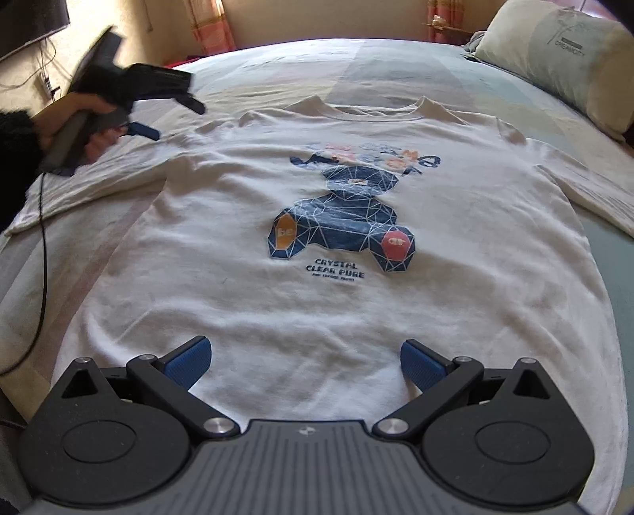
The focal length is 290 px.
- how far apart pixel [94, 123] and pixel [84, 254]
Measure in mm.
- 142 mm
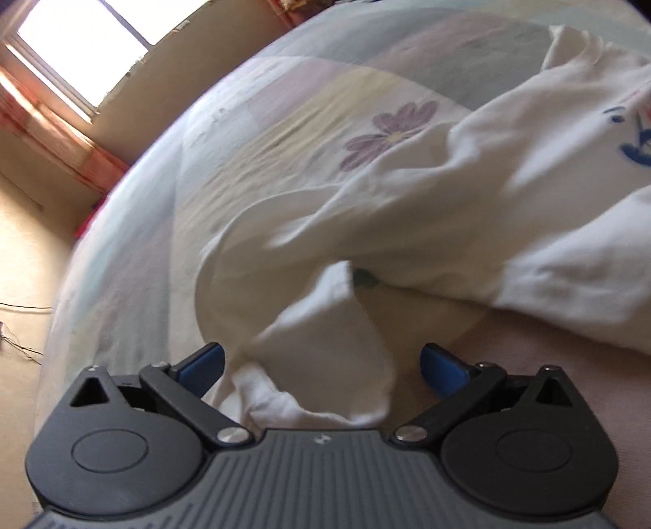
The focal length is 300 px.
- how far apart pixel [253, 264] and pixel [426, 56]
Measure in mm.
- 320 mm
